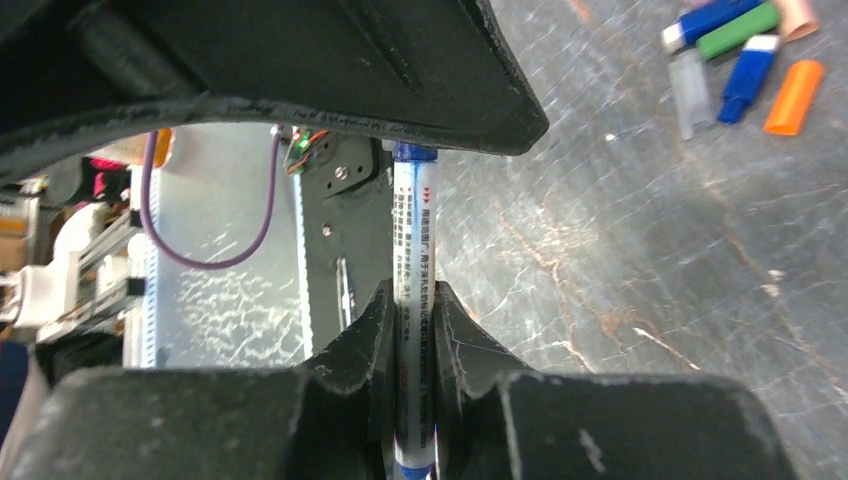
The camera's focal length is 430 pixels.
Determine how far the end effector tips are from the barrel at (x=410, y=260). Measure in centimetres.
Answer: 3.8 centimetres
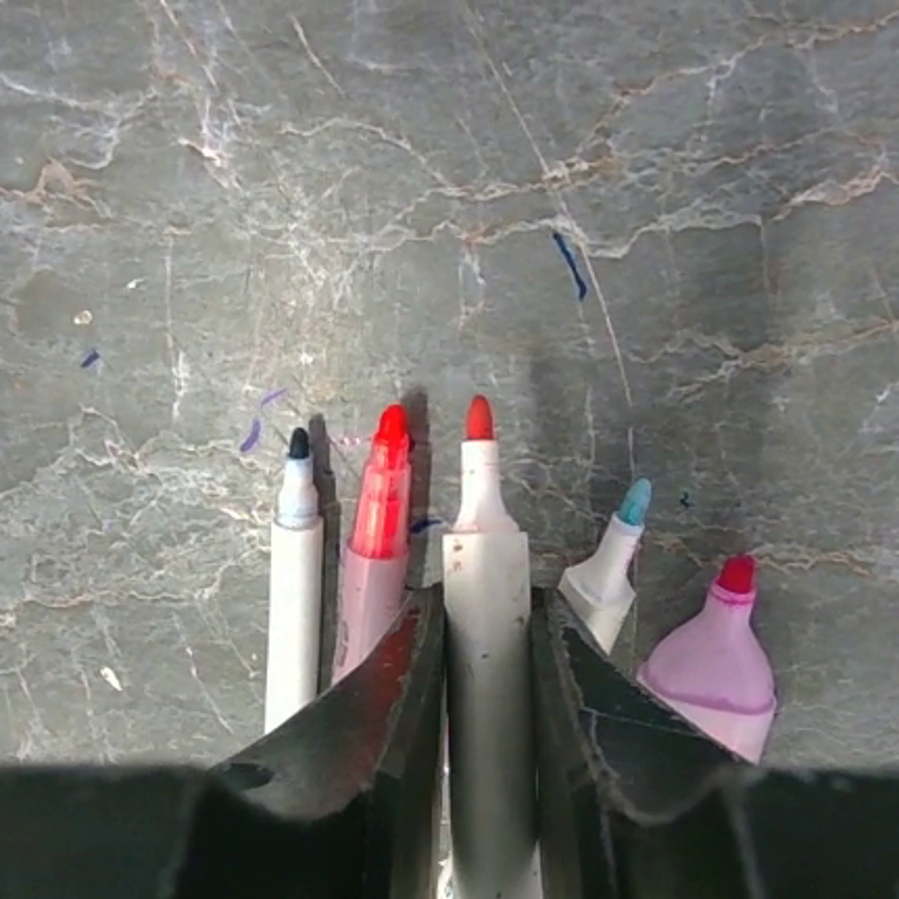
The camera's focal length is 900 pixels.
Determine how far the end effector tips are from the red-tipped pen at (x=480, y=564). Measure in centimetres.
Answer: 2.6 centimetres
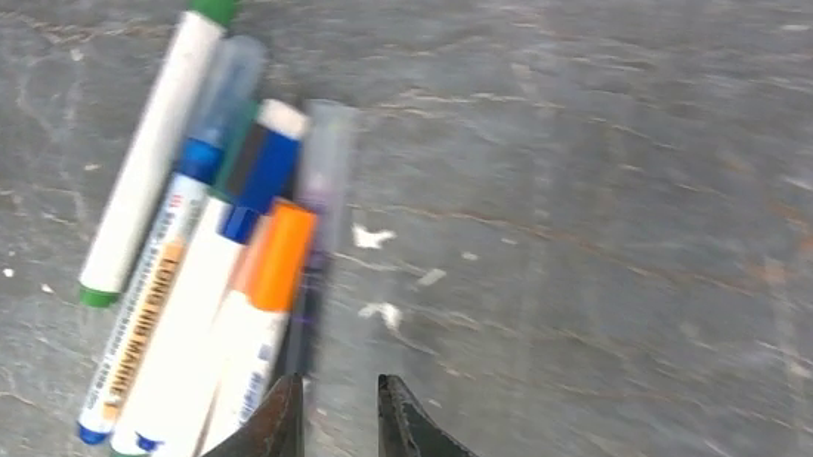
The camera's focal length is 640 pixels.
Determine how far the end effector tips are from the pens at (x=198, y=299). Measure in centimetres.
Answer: 6.2 centimetres
